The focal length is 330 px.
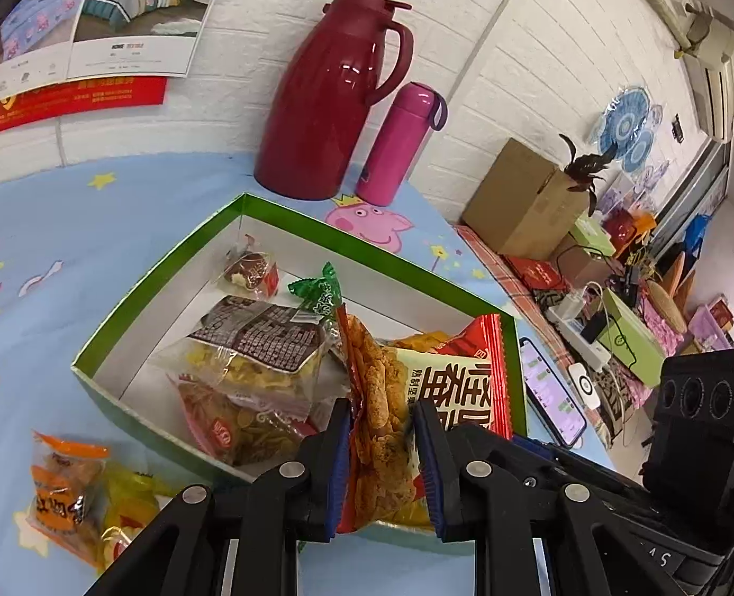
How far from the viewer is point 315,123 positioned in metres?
0.367

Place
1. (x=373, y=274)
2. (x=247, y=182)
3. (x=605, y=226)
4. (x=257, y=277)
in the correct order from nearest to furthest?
(x=257, y=277) < (x=373, y=274) < (x=247, y=182) < (x=605, y=226)

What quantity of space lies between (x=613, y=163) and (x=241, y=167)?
1142 millimetres

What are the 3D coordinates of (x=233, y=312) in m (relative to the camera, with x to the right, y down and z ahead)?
(-0.084, 0.008, 0.192)

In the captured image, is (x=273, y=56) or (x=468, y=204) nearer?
(x=273, y=56)

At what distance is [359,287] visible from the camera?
307 millimetres

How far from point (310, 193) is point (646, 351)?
2.763 ft

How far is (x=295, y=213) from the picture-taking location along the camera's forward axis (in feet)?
0.899

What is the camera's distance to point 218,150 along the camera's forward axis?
44.7 cm

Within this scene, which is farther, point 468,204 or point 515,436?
point 468,204

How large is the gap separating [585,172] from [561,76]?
0.240m

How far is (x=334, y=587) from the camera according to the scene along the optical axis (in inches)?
5.55

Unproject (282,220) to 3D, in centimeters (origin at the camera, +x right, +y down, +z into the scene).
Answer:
(-7.6, -7.0, 28.0)

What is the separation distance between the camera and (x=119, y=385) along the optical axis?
168mm

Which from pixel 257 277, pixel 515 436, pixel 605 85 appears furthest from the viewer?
pixel 605 85

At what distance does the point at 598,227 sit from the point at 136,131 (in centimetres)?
129.2

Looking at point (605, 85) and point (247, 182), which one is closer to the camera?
point (247, 182)

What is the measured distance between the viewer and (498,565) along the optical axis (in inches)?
1.61

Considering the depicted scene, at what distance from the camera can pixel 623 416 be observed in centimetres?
49.8

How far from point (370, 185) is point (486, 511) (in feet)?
1.536

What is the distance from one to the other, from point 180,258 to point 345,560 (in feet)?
0.768

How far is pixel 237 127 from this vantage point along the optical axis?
43.3cm

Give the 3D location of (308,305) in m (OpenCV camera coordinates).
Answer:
(-0.047, 0.006, 0.261)
